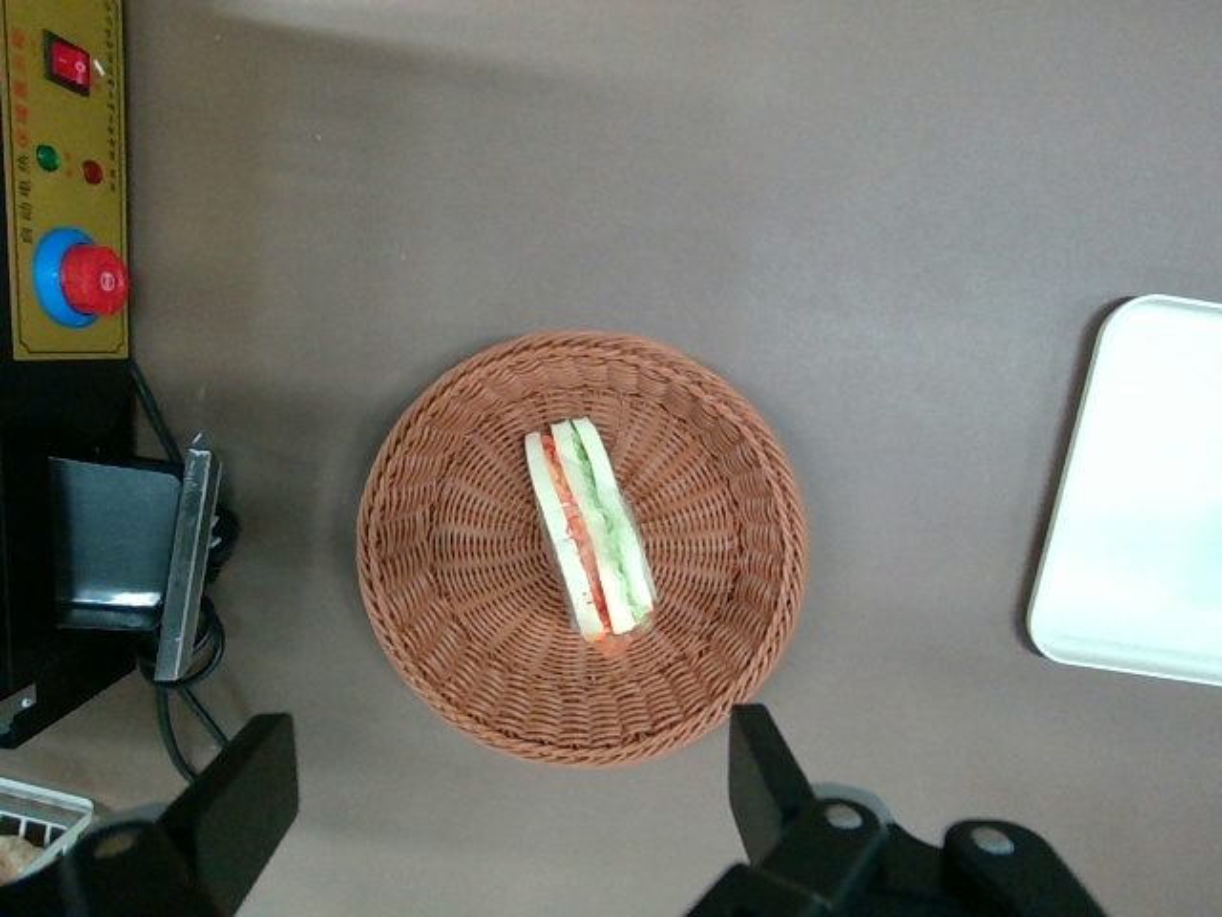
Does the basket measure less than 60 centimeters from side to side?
Yes

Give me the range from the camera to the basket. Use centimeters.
Approx. 53.5 centimeters

